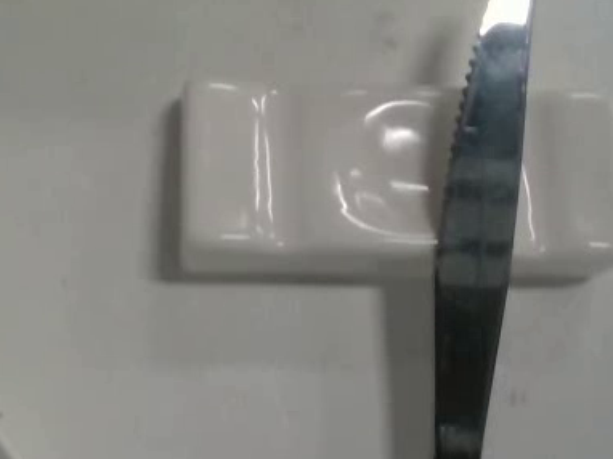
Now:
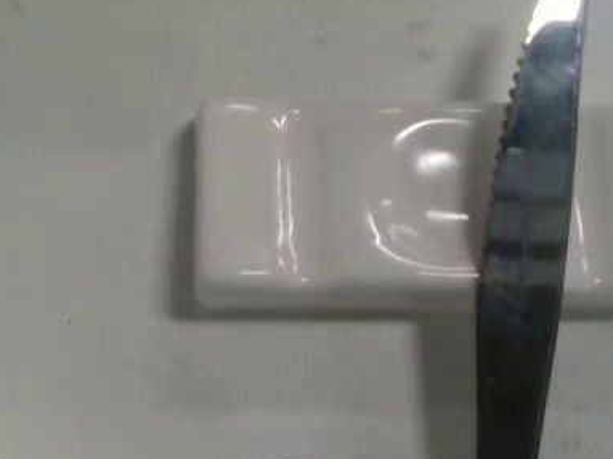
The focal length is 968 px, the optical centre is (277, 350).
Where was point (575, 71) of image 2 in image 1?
[524, 59]
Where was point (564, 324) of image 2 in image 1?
[512, 290]
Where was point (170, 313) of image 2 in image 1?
[157, 276]
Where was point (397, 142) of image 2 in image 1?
[365, 121]
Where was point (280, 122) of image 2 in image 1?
[259, 102]
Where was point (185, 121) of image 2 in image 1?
[171, 99]
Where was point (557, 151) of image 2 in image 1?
[508, 130]
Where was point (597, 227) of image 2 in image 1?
[543, 200]
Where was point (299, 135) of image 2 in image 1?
[276, 113]
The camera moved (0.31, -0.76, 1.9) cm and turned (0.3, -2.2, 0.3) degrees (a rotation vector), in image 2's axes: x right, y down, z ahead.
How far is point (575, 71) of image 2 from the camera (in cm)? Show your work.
In image 1: (524, 59)
Lens distortion: small
Corrected for the turn = (524, 59) rotated by (-0.3, 2.2, -0.3) degrees = (562, 60)
Shift in x = 562 - 575 = -13 px
Pixels from centre = 562 - 277 = 285 px
Depth = (focal length * move right - pixels from centre * move ahead) / shift = (968 * 0.31 - 285 * 1.9) / (-13) = (300.08 - 541.5) / (-13) = -241.42 / (-13) = 18.6 cm
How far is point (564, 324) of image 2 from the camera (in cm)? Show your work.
In image 1: (512, 290)
Lens distortion: small
Corrected for the turn = (512, 290) rotated by (-0.3, 2.2, -0.3) degrees = (551, 293)
Shift in y = 293 - 324 = -31 px
Pixels from centre = 293 - 350 = -57 px
Depth = (focal length * move down - pixels from centre * move ahead) / shift = (968 * (-0.76) - (-57) * 1.9) / (-31) = (-735.68 - (-108.3)) / (-31) = -627.38 / (-31) = 20.2 cm
